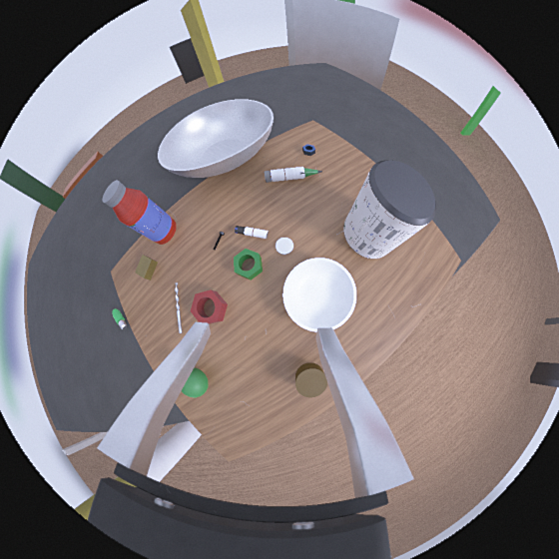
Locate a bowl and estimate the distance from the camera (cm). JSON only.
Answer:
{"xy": [319, 294], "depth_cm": 22.5}

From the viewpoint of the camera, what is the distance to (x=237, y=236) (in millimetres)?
251

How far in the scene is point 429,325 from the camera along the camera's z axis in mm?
796

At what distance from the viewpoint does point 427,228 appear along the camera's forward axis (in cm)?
23.4

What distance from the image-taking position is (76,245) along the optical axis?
0.956 ft

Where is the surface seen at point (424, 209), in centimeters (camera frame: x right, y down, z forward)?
(12.7, -6.1, 12.6)

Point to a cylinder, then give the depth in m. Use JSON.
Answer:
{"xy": [310, 380], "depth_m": 0.185}

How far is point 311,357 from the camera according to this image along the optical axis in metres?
0.21

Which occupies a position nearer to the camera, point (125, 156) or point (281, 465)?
point (125, 156)

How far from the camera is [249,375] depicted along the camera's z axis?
216 millimetres

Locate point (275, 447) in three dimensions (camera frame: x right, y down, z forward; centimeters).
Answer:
(-2.4, 88.6, 73.7)

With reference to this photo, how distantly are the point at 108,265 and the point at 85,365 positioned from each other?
0.24 m

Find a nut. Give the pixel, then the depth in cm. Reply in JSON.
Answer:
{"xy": [245, 257], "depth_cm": 23.3}

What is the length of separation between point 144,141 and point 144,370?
556 mm

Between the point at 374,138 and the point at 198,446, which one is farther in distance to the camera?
the point at 198,446

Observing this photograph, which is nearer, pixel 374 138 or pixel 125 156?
pixel 374 138

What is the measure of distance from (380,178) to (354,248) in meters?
0.10

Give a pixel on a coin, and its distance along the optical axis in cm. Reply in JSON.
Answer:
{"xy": [284, 246], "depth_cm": 24.1}

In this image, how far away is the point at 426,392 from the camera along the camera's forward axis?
0.72m

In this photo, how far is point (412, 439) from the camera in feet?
2.17

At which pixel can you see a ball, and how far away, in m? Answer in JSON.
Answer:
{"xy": [196, 383], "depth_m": 0.185}

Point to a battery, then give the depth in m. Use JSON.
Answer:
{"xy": [251, 232], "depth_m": 0.239}

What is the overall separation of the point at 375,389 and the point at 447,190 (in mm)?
905
